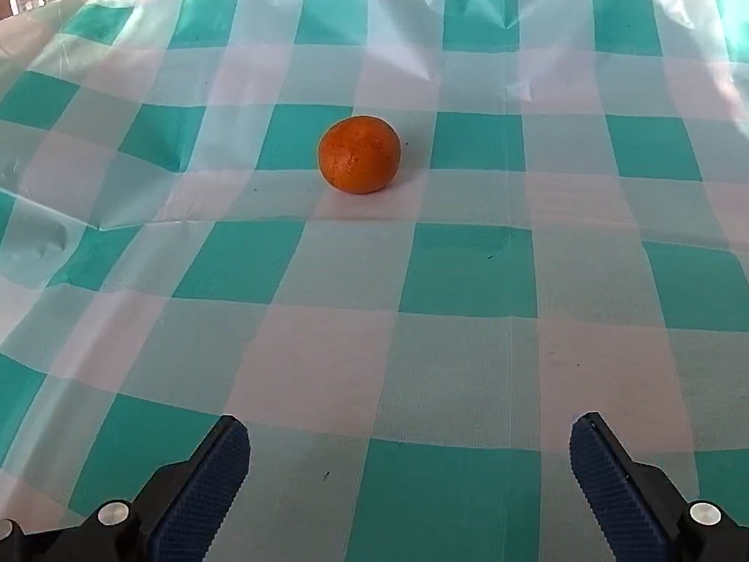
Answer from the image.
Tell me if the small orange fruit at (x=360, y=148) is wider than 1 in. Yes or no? yes
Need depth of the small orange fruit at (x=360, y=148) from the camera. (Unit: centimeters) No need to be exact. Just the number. 22
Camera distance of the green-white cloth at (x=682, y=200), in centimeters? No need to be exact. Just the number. 22
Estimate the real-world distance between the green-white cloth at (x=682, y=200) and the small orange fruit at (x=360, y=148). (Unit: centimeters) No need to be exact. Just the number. 18
